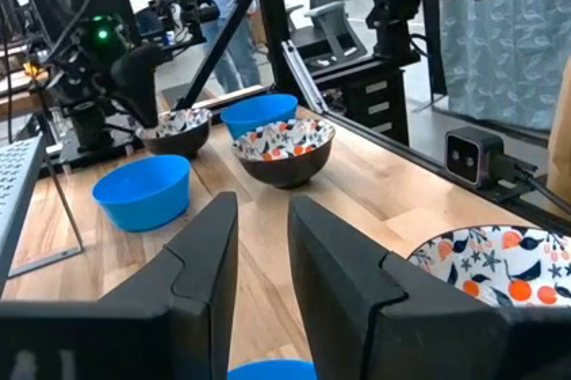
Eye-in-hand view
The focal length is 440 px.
Prompt: how far do the fingers have to go forward to get to the blue bowl at [153, 199]
A) 42 mm
B) 86 mm
C) 176 mm
D) 360 mm
Response: D) 360 mm

Prompt: How far forward is the white floral-patterned mini bowl at [514, 265], measured from the fingertips along where the gripper points?
A) 294 mm
B) 167 mm
Response: B) 167 mm

Prompt: Tell me the sideways distance I'd have to cover to line up with the white floral-patterned mini bowl at [514, 265].
A) 195 mm left
B) 195 mm right
Response: B) 195 mm right

Prompt: For the blue bowl at [153, 199], what's the left/right correction for the gripper?
A) 101 mm right
B) 101 mm left
Response: B) 101 mm left

Prompt: What's the end-effector-frame vertical offset between the gripper's line and the white floral-patterned mini bowl at [514, 265]?
A) 137 mm up
B) 137 mm down
Response: B) 137 mm down

